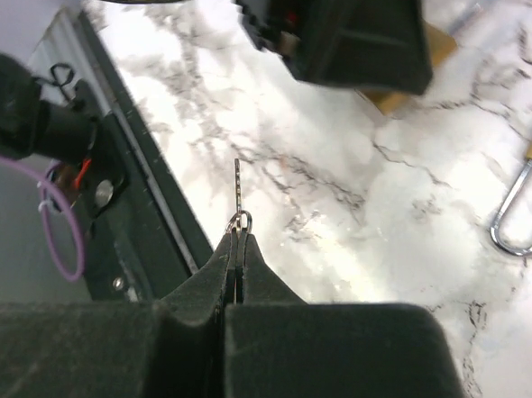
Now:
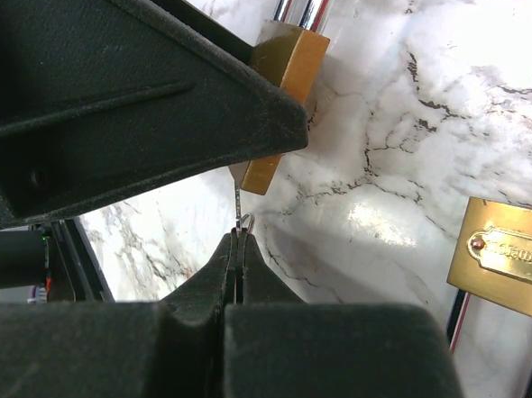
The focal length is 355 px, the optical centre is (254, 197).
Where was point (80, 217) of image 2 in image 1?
[141, 110]
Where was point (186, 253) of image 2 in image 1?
[284, 143]
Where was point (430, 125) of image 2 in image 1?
[526, 74]
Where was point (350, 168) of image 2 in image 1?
[459, 93]
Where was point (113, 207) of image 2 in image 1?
[193, 104]
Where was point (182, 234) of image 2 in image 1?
[283, 128]
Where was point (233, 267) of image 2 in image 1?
on the gripper
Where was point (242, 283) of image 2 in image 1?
on the gripper
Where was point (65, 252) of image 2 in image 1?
[112, 139]
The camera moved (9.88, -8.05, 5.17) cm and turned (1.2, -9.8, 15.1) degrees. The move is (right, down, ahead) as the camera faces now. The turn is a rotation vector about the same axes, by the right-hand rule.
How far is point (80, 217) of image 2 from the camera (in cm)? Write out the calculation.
In image 1: (141, 110)
Lens distortion: small
With the camera's turn undone = (141, 110) rotated by (-1.2, 9.8, -15.1) degrees = (188, 144)
Shift in x = 188 - 80 = 108 px
Pixels from centre = 188 - 254 = -66 px
Depth = (focal length * move right - pixels from centre * move ahead) / shift = (355 * 9.88 - (-66) * 5.17) / 108 = (3507.4 - (-341.22)) / 108 = 3848.62 / 108 = 35.6 cm
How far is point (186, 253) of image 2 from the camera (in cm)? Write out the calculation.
In image 1: (284, 143)
Lens distortion: small
With the camera's turn undone = (284, 143) rotated by (-1.2, 9.8, -15.1) degrees = (331, 135)
Shift in x = 331 - 186 = 145 px
Pixels from centre = 331 - 254 = 77 px
Depth = (focal length * move right - pixels from centre * move ahead) / shift = (355 * 9.88 - 77 * 5.17) / 145 = (3507.4 - 398.09) / 145 = 3109.31 / 145 = 21.4 cm
